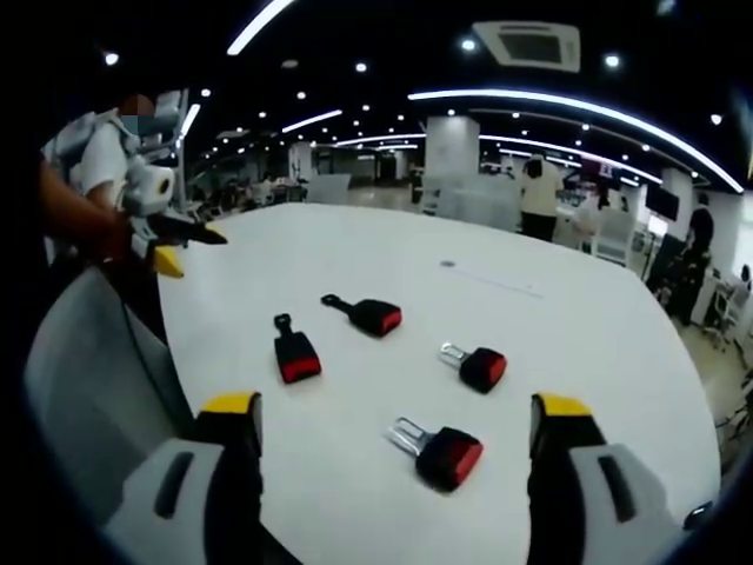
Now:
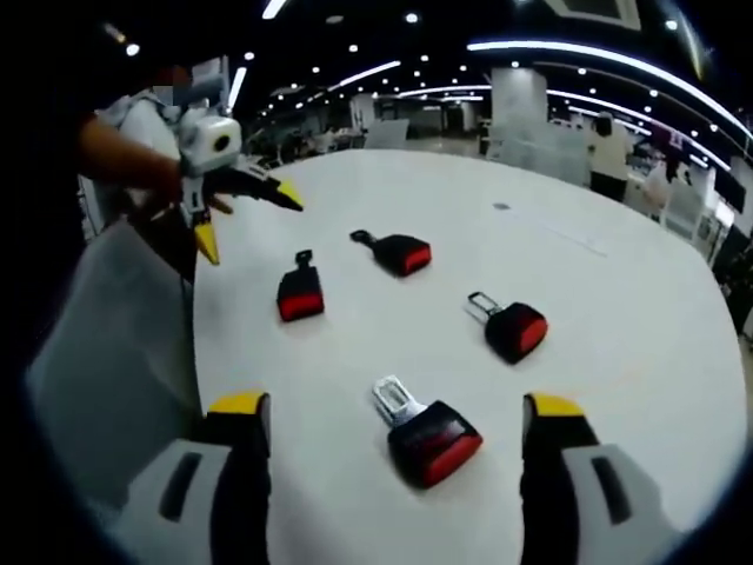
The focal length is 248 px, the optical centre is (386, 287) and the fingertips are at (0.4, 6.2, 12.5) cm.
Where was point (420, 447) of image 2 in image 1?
[443, 460]
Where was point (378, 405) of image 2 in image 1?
[397, 441]
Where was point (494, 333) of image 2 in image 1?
[467, 373]
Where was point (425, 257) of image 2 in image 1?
[397, 318]
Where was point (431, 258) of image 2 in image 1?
[401, 319]
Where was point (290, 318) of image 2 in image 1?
[291, 380]
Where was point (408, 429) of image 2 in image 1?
[432, 450]
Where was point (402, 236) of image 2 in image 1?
[374, 300]
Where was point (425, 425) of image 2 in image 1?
[442, 445]
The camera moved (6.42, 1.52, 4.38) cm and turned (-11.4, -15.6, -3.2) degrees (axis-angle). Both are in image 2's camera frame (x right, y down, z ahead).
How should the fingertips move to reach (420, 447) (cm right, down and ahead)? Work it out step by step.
Same point in image 1: (443, 460)
Lens distortion: too large to triangulate
Depth by eye ≈ 12.2 cm
Right of the camera ≈ 2.0 cm
Down from the camera ≈ 9.3 cm
Offset = (right, down, depth) - fingertips = (2.0, 9.3, 12.2) - (0.4, 6.2, 12.5) = (1.6, 3.1, -0.3) cm
If I closed now, would that point be between the fingertips? no
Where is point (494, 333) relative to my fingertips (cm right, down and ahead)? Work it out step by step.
Same point in image 1: (467, 373)
Lens distortion: small
With the camera's turn undone = (467, 373) rotated by (11.4, 15.6, 3.2) degrees = (540, 335)
Shift in x = 540 - 494 = 46 px
Pixels from centre = 540 - 386 = 154 px
Depth = (focal length · move right - pixels from centre · move ahead) / shift = (248 · 6.42 - 154 · 4.38) / 46 = (1592.16 - 674.52) / 46 = 917.64 / 46 = 19.9 cm
Right of the camera ≈ 9.4 cm
Down from the camera ≈ 4.0 cm
Offset = (right, down, depth) - fingertips = (9.4, 4.0, 19.9) - (0.4, 6.2, 12.5) = (9.0, -2.2, 7.4) cm
If I closed now, would that point be between the fingertips? no
